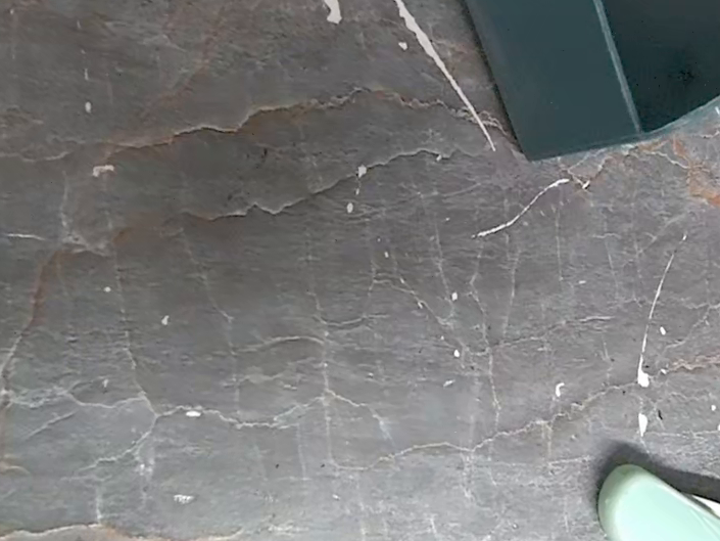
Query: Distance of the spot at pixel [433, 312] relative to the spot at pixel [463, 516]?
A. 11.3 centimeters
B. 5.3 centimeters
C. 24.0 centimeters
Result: B. 5.3 centimeters
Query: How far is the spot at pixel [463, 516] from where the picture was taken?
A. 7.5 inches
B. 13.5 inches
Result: A. 7.5 inches
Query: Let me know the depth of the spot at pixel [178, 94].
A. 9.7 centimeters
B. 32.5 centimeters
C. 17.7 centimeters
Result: C. 17.7 centimeters
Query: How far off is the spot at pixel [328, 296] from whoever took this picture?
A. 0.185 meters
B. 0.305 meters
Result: A. 0.185 meters
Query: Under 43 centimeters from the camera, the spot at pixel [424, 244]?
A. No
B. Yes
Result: B. Yes
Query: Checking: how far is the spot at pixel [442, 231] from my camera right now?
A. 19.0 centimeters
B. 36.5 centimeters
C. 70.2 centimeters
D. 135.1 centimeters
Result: A. 19.0 centimeters
